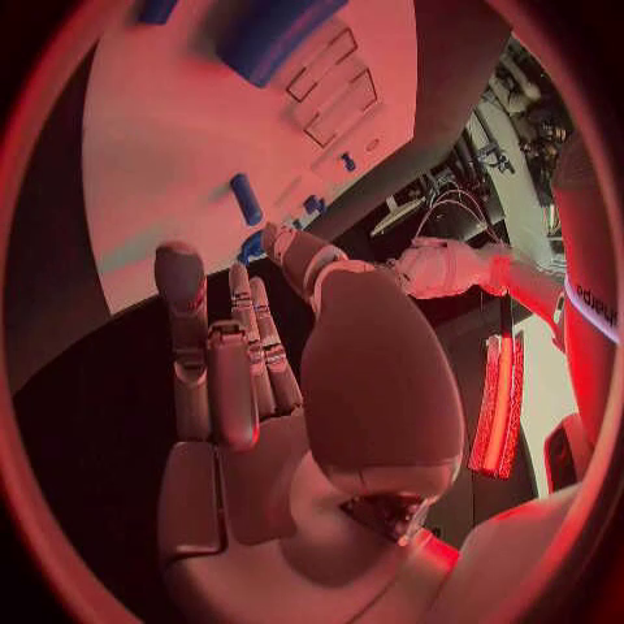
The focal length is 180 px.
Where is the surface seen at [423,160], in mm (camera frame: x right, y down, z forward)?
(335, -351, 365)

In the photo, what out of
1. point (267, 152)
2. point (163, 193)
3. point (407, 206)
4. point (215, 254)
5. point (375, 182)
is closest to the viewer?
point (163, 193)

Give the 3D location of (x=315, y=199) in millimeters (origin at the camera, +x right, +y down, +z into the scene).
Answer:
(12, -141, 251)

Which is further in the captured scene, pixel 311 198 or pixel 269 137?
pixel 311 198

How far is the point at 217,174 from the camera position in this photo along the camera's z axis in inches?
4.80

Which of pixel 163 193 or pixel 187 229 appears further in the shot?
pixel 187 229

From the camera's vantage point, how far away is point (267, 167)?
0.152 m

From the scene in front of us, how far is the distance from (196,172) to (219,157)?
0.066 feet

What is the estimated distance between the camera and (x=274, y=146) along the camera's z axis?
0.133m

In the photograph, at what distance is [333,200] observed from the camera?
0.346 metres

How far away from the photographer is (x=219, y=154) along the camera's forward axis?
105mm

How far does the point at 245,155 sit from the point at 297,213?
17.7cm

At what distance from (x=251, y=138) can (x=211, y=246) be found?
141 millimetres

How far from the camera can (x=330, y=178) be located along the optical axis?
9.38 inches

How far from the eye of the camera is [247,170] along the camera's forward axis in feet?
0.462

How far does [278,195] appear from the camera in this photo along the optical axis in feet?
0.695

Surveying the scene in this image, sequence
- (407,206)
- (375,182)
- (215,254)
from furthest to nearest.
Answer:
(407,206) → (375,182) → (215,254)

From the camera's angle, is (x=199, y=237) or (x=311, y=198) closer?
(x=199, y=237)

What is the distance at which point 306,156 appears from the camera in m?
0.169

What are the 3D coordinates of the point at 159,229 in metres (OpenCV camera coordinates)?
(-0.139, -0.062, 0.120)

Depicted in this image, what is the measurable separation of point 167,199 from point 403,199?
1.727 m

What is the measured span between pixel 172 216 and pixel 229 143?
0.075 meters

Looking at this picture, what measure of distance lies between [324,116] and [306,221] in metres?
0.256
